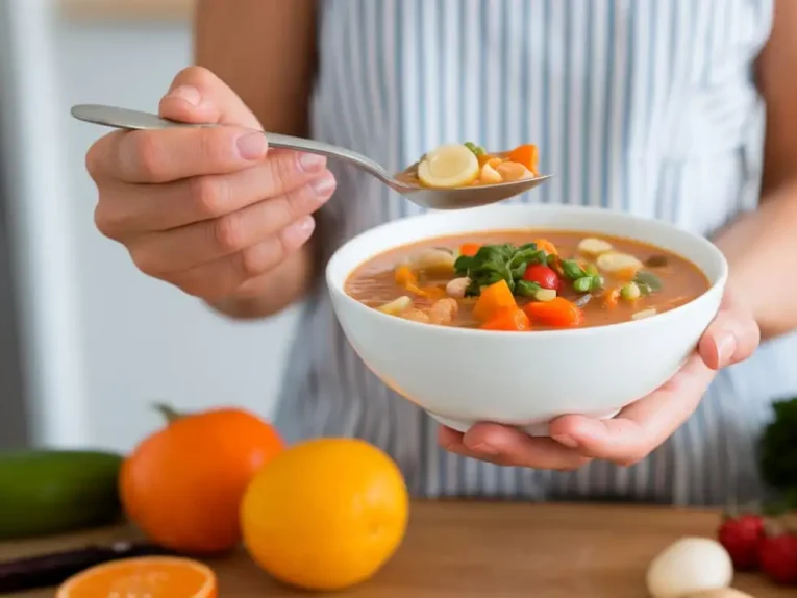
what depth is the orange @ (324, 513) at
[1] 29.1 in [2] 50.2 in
[1] 29.1 in
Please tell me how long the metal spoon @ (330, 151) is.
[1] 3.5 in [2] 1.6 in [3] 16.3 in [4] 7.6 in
[4] 7.6 in
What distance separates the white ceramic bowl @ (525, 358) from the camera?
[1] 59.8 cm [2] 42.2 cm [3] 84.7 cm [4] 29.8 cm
[1] 59.8 cm
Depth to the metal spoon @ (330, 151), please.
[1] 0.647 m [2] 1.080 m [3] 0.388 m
[1] 0.647 m
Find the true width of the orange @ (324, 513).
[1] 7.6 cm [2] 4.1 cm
[1] 7.6 cm
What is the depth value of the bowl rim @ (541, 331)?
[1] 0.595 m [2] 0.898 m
[1] 0.595 m
